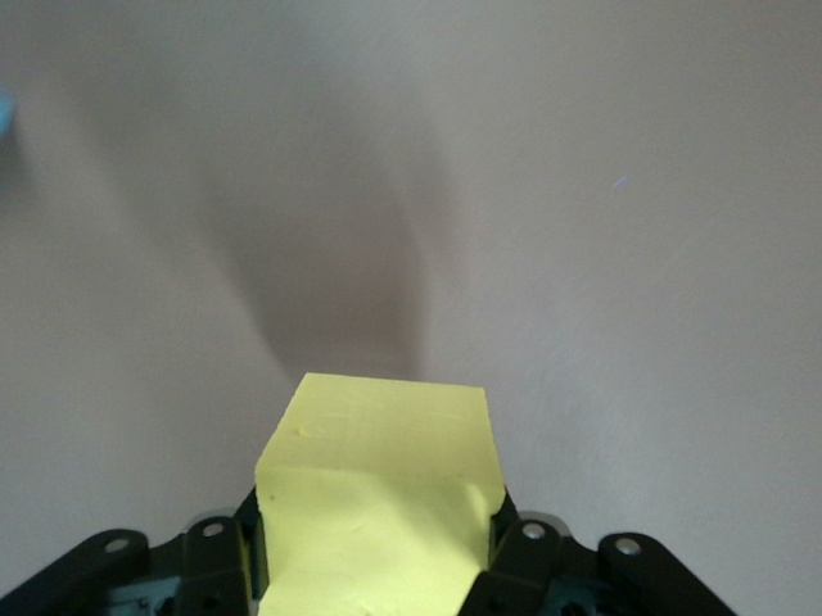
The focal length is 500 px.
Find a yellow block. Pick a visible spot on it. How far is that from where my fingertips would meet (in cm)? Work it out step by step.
Where the fingertips would meet: pixel (383, 501), depth ~ 16.4 cm
Yellow block: pixel (380, 490), depth ~ 11.7 cm
Forward = object depth - fingertip depth = 11.7 - 16.4 = -4.7 cm
Right of the fingertips ~ 0.2 cm
Down from the fingertips ~ -2.0 cm
Distance = sqrt(forward**2 + right**2 + down**2) = sqrt((-4.7)**2 + 0.2**2 + (-2.0)**2) = 5.1 cm
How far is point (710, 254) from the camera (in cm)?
22.6
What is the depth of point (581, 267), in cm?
22.9
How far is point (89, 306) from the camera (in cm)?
23.8
